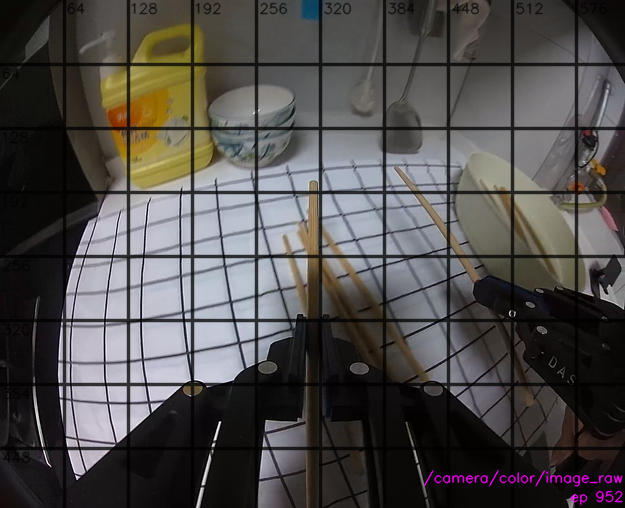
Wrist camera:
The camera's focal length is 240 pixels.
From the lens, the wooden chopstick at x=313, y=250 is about 15 centimeters away.
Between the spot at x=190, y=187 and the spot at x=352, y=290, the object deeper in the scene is the spot at x=190, y=187.
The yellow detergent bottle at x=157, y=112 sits 20 centimeters from the camera.
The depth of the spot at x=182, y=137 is 25 centimeters.
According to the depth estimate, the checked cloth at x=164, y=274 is 21 centimeters from the camera.
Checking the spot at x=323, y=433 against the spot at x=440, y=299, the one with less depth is the spot at x=323, y=433.
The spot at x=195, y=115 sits 24 centimeters from the camera.
